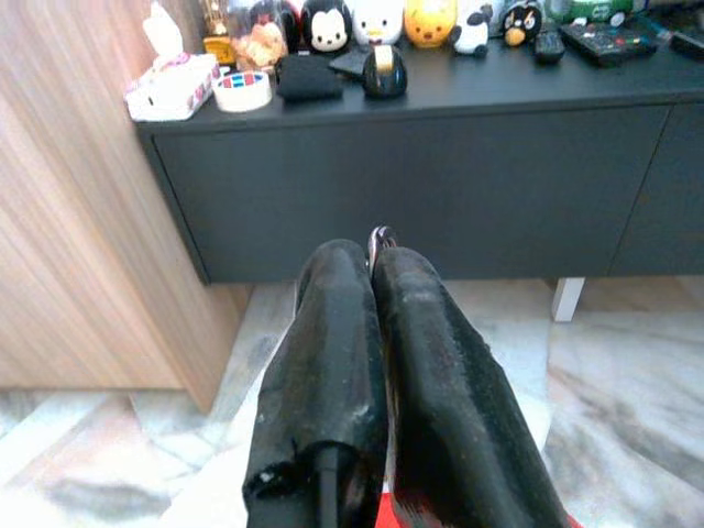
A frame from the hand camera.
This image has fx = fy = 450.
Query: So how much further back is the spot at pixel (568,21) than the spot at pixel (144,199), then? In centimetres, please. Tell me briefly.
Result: Roughly 14.3 centimeters farther from the camera.
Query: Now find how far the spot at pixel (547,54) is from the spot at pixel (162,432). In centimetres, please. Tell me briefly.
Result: Around 100.5 centimeters.
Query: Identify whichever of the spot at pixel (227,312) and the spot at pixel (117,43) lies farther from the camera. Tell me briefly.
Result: That's the spot at pixel (227,312).
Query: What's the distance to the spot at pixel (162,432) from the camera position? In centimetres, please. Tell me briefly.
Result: It's 90.3 centimeters away.
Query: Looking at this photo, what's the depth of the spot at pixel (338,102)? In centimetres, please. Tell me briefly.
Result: It's 68.3 centimeters away.
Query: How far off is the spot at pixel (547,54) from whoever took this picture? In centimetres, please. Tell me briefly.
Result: The camera is 72.1 centimeters from the spot at pixel (547,54).
